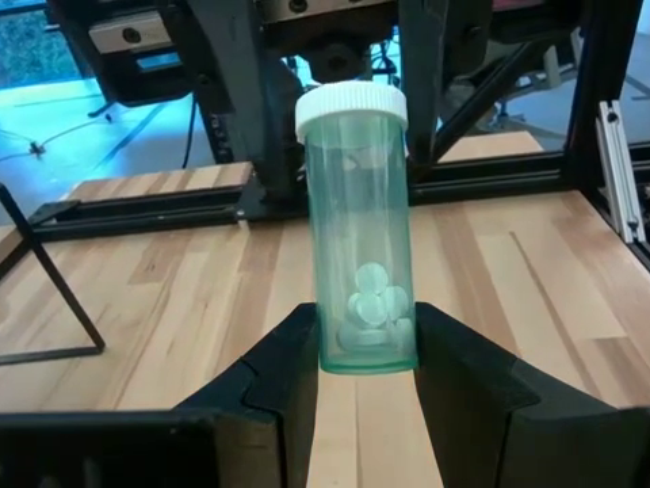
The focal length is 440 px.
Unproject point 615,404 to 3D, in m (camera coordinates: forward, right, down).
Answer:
(0.307, 0.205, 0.114)

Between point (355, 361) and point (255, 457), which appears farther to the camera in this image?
point (355, 361)

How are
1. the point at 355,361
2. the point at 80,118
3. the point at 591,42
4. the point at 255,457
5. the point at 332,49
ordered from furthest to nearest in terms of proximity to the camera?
the point at 80,118 → the point at 591,42 → the point at 332,49 → the point at 355,361 → the point at 255,457

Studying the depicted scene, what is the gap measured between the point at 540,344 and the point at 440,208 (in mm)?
226

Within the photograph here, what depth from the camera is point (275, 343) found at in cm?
8.1

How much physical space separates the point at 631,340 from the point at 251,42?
1.220ft

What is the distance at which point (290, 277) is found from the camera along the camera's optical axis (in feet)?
1.55

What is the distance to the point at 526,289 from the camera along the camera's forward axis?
16.14 inches

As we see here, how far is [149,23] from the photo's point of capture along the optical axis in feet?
0.50

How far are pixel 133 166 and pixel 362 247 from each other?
9.723 ft

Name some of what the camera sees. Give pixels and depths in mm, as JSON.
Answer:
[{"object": "teal-green medicine bottle", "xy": [359, 231], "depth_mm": 100}]

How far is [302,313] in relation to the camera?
99mm

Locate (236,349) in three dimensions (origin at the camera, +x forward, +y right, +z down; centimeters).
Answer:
(40.0, -8.2, 9.6)

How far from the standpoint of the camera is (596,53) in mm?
441

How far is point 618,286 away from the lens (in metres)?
0.40

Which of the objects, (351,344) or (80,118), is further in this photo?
(80,118)

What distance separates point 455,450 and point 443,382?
1.2cm

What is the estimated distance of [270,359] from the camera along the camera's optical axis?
0.07m
